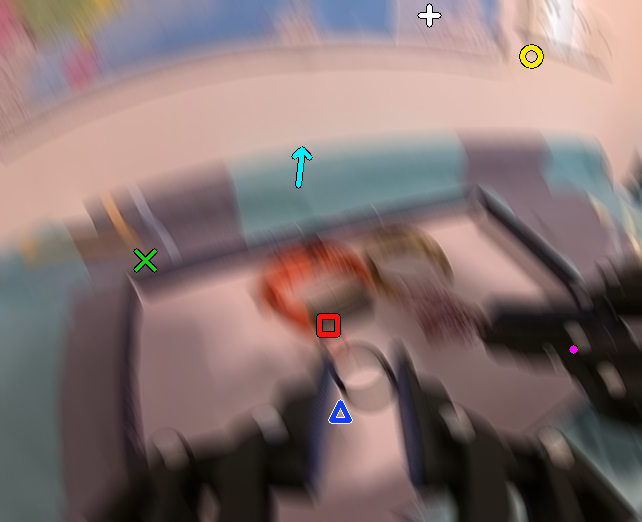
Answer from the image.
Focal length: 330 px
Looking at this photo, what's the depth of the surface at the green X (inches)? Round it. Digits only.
11

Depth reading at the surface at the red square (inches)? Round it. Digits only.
8

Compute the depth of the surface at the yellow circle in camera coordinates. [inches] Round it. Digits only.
12

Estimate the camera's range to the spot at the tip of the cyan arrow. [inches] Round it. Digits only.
12

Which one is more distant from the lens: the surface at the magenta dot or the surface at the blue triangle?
surface at the blue triangle

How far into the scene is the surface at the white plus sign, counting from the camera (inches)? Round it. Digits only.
10

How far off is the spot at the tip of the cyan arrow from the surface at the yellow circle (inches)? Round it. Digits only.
12

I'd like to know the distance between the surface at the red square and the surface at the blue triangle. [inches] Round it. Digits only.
2

